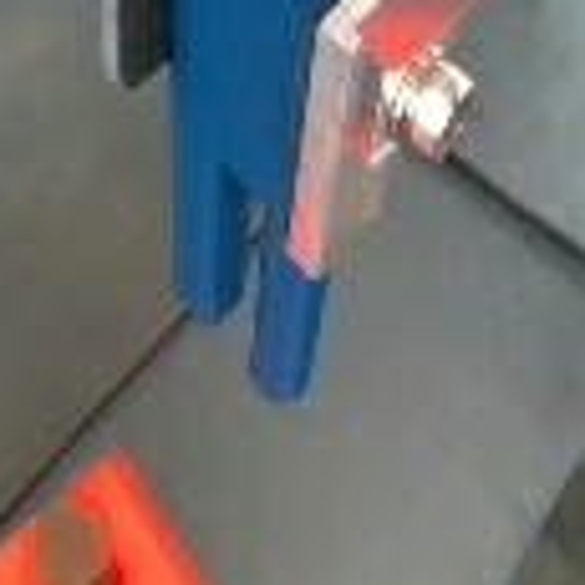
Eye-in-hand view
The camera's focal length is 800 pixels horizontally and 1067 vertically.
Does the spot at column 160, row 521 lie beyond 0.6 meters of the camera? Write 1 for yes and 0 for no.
0
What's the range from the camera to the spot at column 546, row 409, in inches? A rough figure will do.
approximately 19 inches
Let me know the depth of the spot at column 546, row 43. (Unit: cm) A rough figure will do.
approximately 53 centimeters
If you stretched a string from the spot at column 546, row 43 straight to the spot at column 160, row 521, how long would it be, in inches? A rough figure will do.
approximately 13 inches
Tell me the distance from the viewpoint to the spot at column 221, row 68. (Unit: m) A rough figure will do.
approximately 0.14 meters
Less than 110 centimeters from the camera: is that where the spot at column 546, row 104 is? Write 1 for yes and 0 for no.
1
